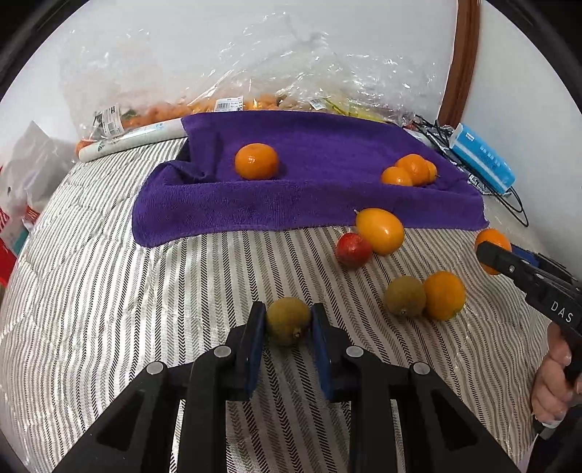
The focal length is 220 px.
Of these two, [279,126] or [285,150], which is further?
[279,126]

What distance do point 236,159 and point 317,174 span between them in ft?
0.28

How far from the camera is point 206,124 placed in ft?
0.78

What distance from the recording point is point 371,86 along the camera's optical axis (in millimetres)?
329

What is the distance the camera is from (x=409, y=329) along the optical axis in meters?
0.12

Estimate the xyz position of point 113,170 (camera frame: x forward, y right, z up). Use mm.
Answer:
(230, -247, 116)

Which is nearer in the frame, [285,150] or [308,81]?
[285,150]

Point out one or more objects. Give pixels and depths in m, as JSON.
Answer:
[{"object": "yellow-orange fruit", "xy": [379, 230], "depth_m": 0.150}, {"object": "small red fruit", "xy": [353, 249], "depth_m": 0.142}, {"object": "orange", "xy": [445, 295], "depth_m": 0.116}, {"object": "small green-brown fruit", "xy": [288, 320], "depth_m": 0.107}]

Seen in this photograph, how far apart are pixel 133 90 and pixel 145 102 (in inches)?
2.05

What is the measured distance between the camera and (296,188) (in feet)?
0.50

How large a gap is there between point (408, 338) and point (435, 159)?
26.4cm

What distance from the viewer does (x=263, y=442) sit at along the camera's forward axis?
0.08 m

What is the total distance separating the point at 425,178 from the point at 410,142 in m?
0.14

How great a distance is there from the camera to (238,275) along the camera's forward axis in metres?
0.14

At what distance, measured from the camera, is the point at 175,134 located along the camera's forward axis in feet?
0.91

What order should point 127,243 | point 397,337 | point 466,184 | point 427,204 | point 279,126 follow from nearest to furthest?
point 397,337, point 127,243, point 427,204, point 466,184, point 279,126

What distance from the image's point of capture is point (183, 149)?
191 millimetres

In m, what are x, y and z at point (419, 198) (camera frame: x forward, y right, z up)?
(0.170, 0.118, 0.048)
